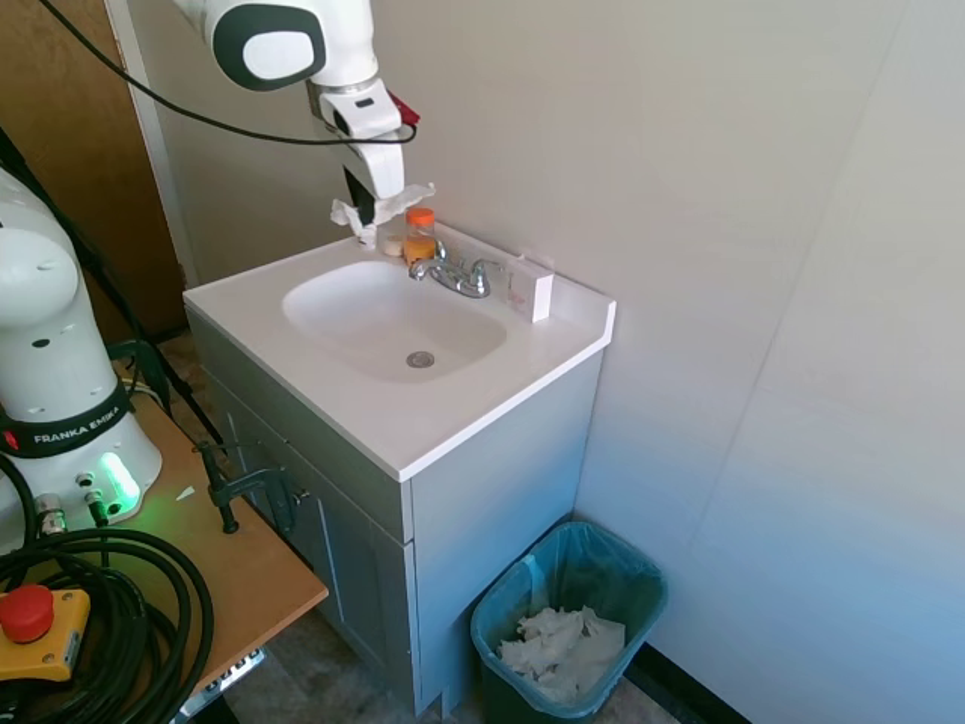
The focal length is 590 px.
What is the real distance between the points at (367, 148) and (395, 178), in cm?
5.2
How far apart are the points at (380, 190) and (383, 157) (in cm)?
4.1
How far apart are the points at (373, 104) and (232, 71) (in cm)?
15.1
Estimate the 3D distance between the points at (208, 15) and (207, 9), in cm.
0.9
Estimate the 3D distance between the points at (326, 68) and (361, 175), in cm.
12.9
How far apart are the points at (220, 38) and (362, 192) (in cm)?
25.9
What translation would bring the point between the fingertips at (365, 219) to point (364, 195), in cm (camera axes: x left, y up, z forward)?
-0.8, 2.1, -4.9
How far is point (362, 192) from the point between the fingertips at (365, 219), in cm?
6.0
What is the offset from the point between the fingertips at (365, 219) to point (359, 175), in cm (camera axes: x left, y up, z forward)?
-1.5, 2.8, -11.5
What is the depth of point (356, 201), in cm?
82.7
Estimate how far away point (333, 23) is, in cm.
62.5
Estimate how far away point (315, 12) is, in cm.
60.7
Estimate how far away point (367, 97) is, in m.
0.690
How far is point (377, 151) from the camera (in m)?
0.695
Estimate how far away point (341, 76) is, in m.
0.669
